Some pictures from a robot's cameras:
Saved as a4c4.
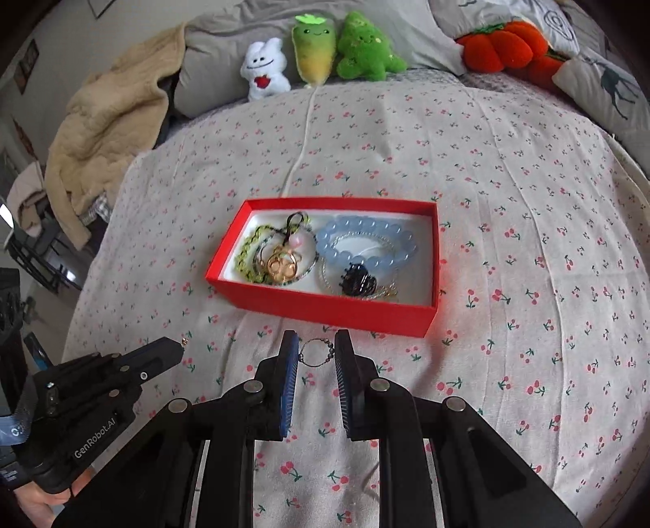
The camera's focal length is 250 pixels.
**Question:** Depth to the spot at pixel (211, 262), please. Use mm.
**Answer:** roughly 199 mm

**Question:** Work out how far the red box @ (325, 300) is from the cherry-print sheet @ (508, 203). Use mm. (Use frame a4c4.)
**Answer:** roughly 230 mm

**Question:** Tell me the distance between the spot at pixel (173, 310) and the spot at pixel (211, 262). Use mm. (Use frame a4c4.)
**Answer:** roughly 103 mm

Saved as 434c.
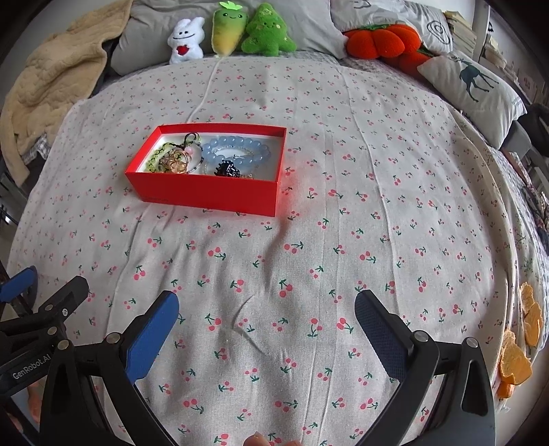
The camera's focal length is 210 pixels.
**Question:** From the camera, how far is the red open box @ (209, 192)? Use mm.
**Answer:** roughly 209 mm

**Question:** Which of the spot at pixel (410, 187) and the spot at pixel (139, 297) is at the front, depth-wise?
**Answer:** the spot at pixel (139, 297)

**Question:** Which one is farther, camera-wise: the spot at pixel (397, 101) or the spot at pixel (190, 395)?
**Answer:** the spot at pixel (397, 101)

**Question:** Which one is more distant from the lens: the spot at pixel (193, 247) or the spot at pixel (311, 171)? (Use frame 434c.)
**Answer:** the spot at pixel (311, 171)

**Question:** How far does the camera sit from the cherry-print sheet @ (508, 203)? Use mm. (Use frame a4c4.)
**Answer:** roughly 208 mm

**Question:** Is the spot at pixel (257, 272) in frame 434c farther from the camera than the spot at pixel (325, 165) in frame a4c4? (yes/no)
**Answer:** no

